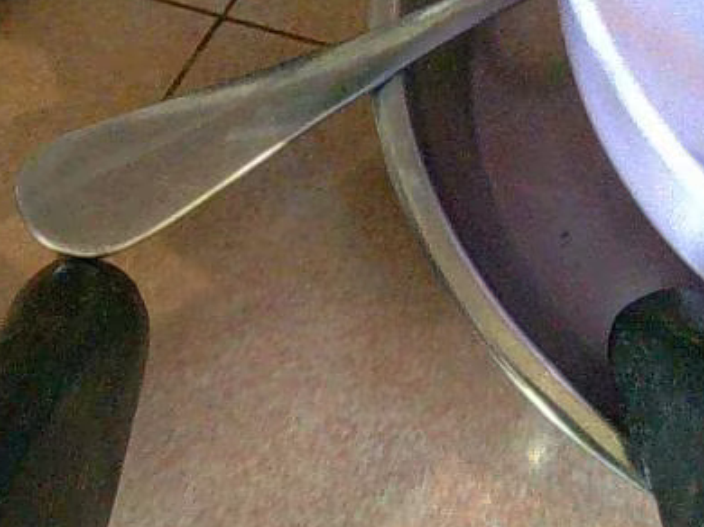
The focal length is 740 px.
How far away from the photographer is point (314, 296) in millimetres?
137

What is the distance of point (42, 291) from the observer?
0.285ft

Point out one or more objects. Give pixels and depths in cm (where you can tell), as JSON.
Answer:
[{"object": "steel spoon handle", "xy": [221, 143], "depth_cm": 11.2}, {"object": "steel bowl", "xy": [472, 215]}]

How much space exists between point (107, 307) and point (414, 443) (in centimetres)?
6.0

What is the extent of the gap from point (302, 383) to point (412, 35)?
61mm

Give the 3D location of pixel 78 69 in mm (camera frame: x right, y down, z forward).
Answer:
(-62, -44, 164)

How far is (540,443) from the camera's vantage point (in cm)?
12.5

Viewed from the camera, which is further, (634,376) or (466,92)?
(466,92)

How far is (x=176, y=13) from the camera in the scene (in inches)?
6.88

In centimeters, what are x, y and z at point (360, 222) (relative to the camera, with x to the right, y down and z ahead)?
(0.1, -0.8, 14.5)

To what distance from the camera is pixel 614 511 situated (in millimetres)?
120

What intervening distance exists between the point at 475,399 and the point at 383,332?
2.0 cm

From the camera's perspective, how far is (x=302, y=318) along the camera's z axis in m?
0.135

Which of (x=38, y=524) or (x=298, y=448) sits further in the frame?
(x=298, y=448)

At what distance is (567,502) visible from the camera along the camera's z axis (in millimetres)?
121

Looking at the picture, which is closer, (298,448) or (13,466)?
(13,466)

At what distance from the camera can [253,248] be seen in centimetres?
14.2

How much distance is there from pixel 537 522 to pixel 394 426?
28mm
